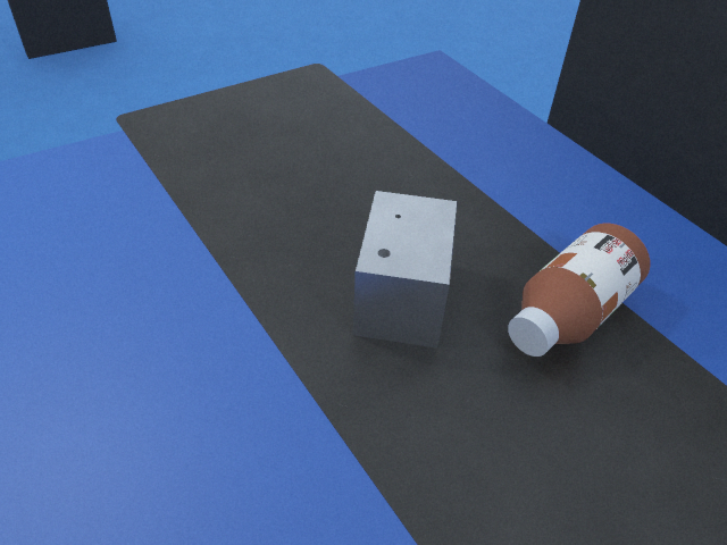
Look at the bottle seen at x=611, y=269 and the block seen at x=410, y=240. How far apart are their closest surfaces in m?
0.043
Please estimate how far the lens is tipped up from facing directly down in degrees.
46
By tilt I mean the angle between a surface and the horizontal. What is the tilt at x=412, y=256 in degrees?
0
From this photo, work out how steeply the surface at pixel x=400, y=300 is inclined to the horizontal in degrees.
90
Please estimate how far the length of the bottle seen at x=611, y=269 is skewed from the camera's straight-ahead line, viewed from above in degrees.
43
